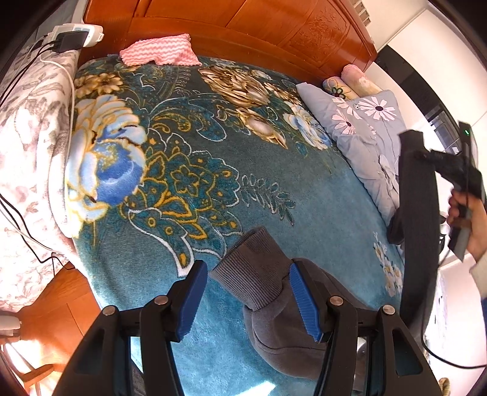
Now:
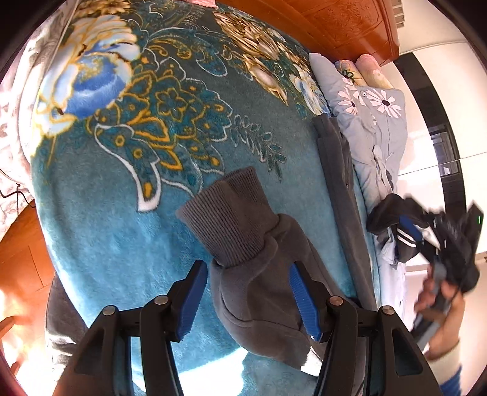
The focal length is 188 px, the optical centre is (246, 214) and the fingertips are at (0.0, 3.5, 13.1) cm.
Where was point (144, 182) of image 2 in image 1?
[179, 254]
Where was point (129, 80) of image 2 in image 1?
[144, 164]
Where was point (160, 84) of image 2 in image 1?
[171, 163]
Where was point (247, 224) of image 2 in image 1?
[266, 274]
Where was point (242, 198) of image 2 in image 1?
[258, 254]
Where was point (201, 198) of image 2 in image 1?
[226, 259]
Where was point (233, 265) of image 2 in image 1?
[259, 309]
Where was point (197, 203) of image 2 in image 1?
[224, 263]
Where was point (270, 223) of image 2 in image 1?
[285, 269]
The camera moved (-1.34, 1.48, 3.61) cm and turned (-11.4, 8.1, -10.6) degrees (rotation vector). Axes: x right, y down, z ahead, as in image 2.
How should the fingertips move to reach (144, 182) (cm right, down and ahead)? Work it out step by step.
Same point in image 1: (179, 254)
Lens distortion: too large to triangulate
Depth by eye ≈ 12.8 cm
Right of the camera ≈ -7.9 cm
Down from the camera ≈ -2.4 cm
Offset = (right, down, depth) - fingertips = (-7.9, -2.4, 12.8) - (0.0, 3.5, 13.1) = (-7.9, -5.9, -0.3) cm
Is that point where the fingertips would close? no
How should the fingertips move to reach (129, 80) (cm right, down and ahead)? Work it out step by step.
Same point in image 1: (144, 164)
Lens distortion: too large to triangulate
Depth by eye ≈ 12.0 cm
Right of the camera ≈ -11.5 cm
Down from the camera ≈ -13.0 cm
Offset = (right, down, depth) - fingertips = (-11.5, -13.0, 12.0) - (0.0, 3.5, 13.1) = (-11.5, -16.5, -1.1) cm
Is that point where the fingertips would close? no
